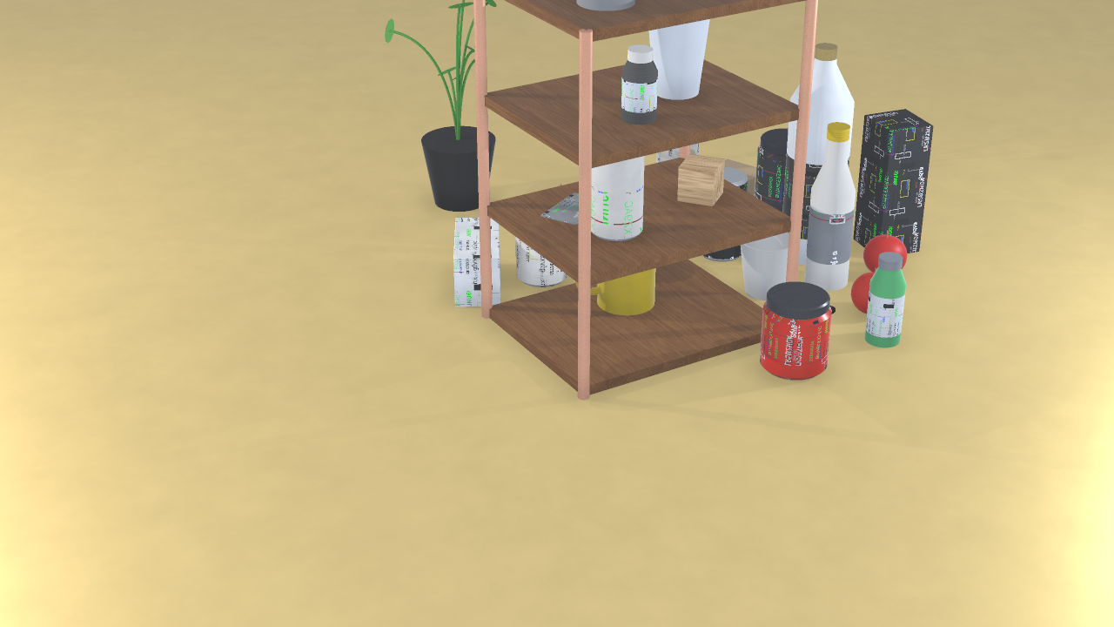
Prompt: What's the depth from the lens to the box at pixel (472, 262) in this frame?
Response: 2.18 m from the camera.

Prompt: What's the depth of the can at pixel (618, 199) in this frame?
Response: 1.98 m from the camera.

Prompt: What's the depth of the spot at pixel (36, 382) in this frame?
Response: 2.04 m from the camera.

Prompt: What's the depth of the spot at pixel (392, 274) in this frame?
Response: 2.30 m from the camera.

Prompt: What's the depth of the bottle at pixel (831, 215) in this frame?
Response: 2.20 m from the camera.

